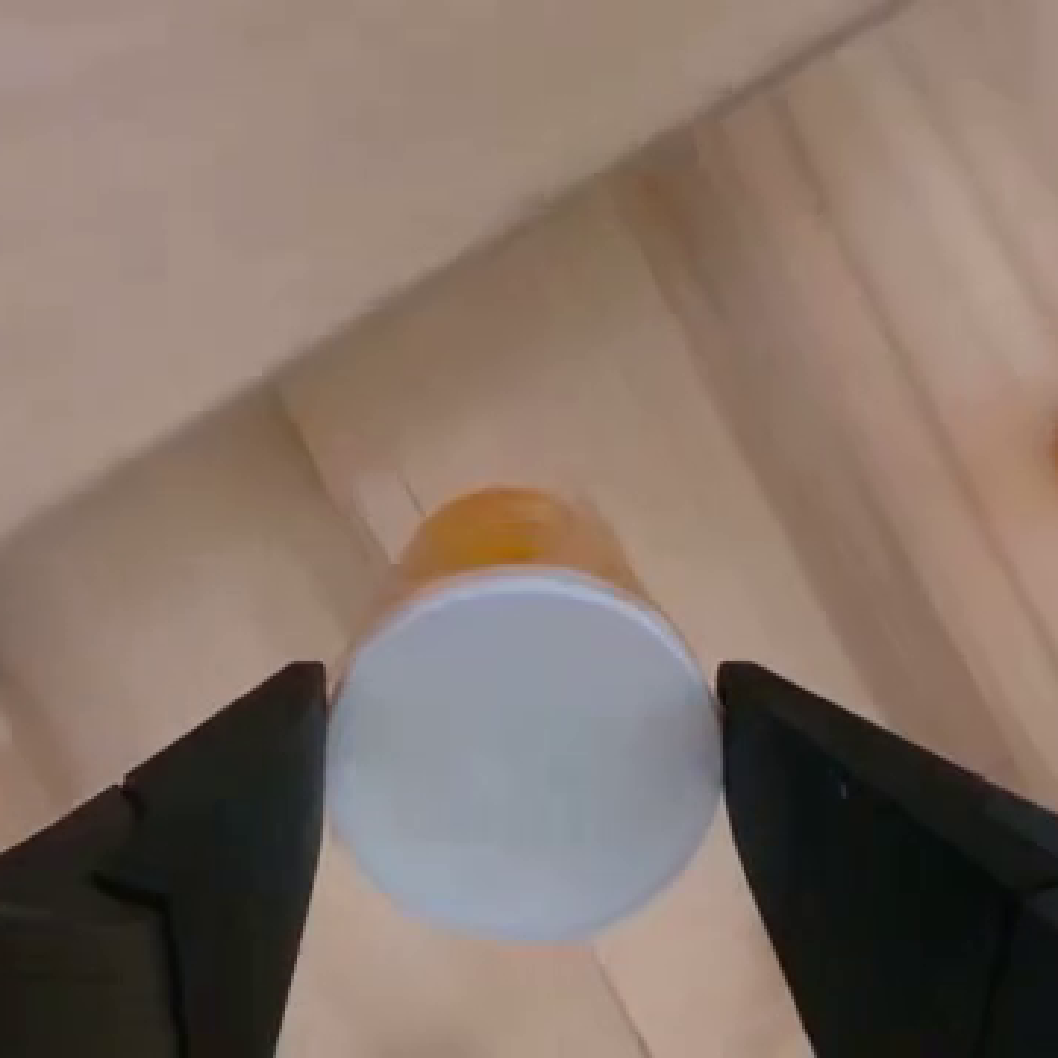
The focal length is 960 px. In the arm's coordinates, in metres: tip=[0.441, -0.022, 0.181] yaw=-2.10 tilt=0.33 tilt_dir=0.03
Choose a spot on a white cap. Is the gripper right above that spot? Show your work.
White cap: pixel (521, 756)
Spot straight below the gripper: (533, 698)
Gap right in the picture ≈ -0.001 m
Gap up in the picture ≈ -0.008 m
Picture right, in the arm's axes = (cos(yaw), sin(yaw)) = (cos(-2.10), sin(-2.10)) = (-0.505, -0.863)
Picture up, in the arm's axes = (-sin(yaw), cos(yaw)) = (0.863, -0.505)
Move = gap right × picture right + gap up × picture up = -0.001 × (-0.505, -0.863) + (-0.008) × (0.863, -0.505) = (-0.006, 0.005) m
Target = tip + move = (0.441, -0.022) + (-0.006, 0.005) = (0.435, -0.017) m
Distance to move = √((-0.006)² + 0.005²) = 0.008 m
Lined up (within 0.02 m)? 0.008 < 0.02, so yes
